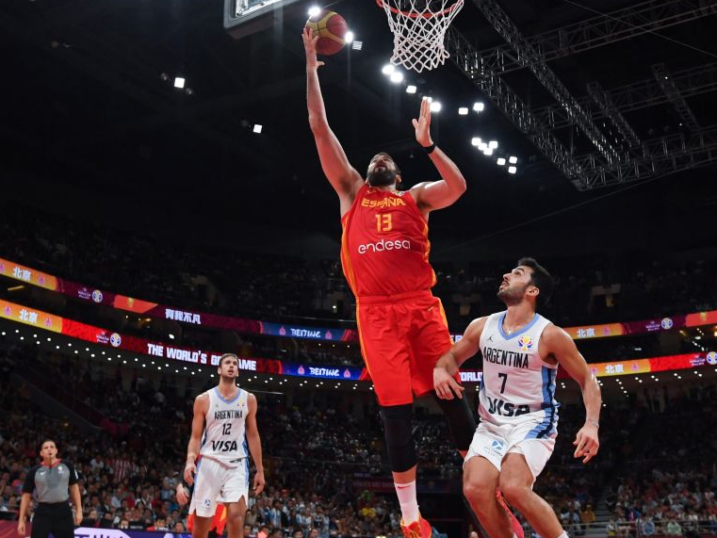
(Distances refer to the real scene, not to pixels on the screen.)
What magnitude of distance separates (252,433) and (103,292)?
22.2 m

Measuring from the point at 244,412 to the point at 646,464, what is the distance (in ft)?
85.9

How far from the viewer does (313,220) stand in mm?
36638

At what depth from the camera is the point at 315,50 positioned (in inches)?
224

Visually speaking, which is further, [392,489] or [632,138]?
[392,489]

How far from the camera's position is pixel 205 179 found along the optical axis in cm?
3188

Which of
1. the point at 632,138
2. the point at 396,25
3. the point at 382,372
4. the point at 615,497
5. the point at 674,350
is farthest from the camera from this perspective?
the point at 674,350

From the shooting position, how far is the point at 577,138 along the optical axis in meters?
26.1

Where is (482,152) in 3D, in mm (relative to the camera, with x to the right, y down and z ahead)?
(4056, -3803, 26906)

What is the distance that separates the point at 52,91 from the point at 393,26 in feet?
64.2

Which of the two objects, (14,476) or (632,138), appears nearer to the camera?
(14,476)

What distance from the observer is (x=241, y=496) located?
7282mm

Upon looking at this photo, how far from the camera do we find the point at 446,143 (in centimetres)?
2685

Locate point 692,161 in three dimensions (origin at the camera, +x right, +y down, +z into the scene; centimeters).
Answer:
(954, -307, 2352)

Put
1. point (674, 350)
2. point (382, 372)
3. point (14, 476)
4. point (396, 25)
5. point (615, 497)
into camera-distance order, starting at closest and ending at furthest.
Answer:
point (382, 372) < point (396, 25) < point (14, 476) < point (615, 497) < point (674, 350)

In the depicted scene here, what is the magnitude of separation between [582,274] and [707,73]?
1654 cm

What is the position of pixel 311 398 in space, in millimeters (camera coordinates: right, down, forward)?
(-2089, 5734, 36449)

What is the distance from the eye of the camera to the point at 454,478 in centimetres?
3051

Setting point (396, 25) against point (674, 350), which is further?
point (674, 350)

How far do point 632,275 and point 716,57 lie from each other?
17.6 meters

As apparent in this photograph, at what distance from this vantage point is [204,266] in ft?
114

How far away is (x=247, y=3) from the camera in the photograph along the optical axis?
7306 millimetres

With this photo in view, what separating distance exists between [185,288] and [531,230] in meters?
15.9
